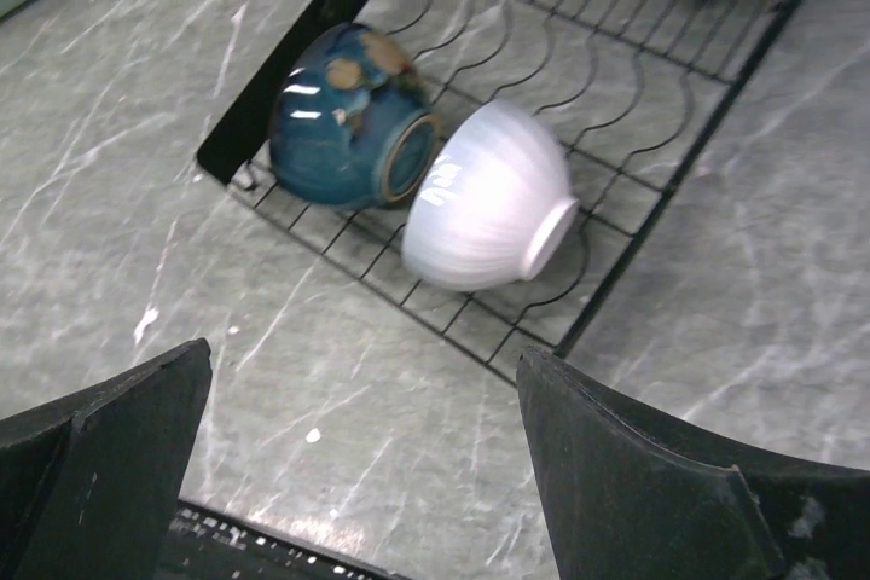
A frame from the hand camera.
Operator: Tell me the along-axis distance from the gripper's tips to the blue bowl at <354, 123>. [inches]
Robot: 7.2
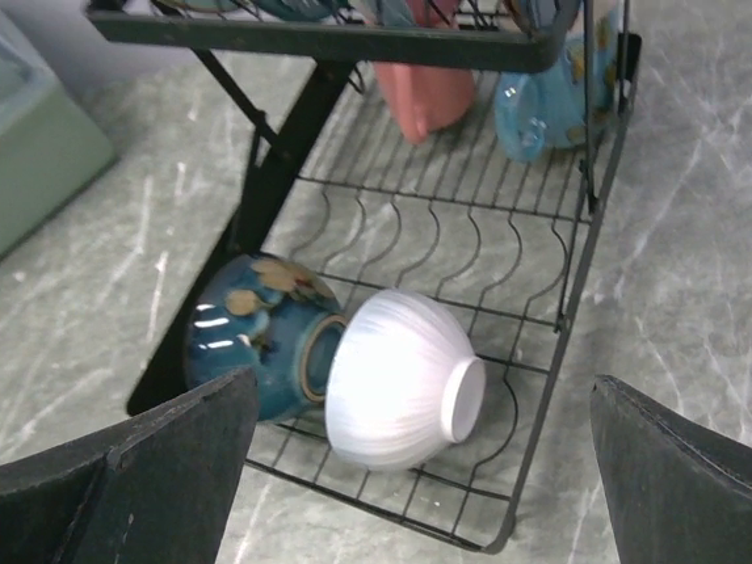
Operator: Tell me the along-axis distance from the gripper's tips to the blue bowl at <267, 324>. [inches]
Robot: 5.5
